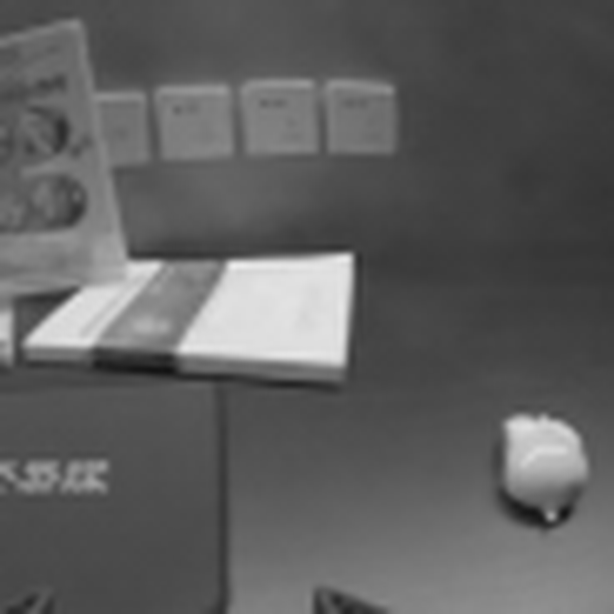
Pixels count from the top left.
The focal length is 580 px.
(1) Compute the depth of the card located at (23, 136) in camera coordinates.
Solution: 58.2 cm.
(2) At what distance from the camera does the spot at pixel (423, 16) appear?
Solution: 67.1 cm.
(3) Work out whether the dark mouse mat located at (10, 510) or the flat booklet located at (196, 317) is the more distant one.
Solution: The flat booklet.
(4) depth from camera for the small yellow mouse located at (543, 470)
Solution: 35.0 cm.
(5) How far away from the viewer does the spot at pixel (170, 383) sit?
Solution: 47.9 cm.
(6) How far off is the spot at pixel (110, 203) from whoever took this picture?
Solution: 63.0 cm.
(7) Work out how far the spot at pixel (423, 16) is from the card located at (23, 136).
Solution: 51.0 cm.
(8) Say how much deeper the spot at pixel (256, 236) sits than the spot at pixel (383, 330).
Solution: 15.3 cm.
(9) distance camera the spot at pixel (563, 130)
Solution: 75.1 cm.
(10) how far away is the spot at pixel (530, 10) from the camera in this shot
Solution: 68.0 cm.
